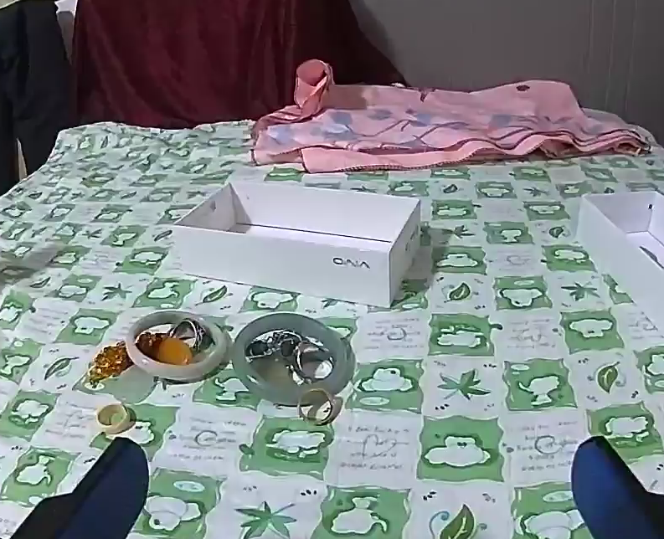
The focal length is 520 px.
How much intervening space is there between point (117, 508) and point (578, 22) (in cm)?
101.4

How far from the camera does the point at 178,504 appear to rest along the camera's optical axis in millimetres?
236

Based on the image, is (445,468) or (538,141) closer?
(445,468)

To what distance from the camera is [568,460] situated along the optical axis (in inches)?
9.36

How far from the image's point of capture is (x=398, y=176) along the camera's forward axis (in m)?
0.572

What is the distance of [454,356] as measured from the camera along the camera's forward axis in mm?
318

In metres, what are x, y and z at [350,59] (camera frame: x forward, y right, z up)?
(0.880, 0.030, 0.381)

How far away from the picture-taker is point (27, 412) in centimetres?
29.7

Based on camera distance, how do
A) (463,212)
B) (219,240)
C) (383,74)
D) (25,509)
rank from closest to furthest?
(25,509), (219,240), (463,212), (383,74)

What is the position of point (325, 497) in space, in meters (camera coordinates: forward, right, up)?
(0.238, -0.004, -0.113)

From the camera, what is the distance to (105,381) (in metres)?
0.321

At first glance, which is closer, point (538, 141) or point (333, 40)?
point (538, 141)

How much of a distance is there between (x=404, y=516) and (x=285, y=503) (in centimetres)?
5.9

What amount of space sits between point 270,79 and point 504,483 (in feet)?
2.263

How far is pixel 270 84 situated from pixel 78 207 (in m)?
0.352

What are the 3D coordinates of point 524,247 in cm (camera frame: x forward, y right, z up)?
(42.5, 16.6, 2.1)

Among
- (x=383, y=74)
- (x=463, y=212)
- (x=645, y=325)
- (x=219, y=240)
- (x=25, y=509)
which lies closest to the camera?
(x=25, y=509)

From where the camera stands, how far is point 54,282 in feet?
1.423

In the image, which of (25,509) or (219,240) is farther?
(219,240)

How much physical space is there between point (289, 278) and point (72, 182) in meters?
0.454

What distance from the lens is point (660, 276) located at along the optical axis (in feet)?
1.023

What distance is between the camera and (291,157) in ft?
2.034

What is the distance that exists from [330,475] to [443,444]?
63 millimetres
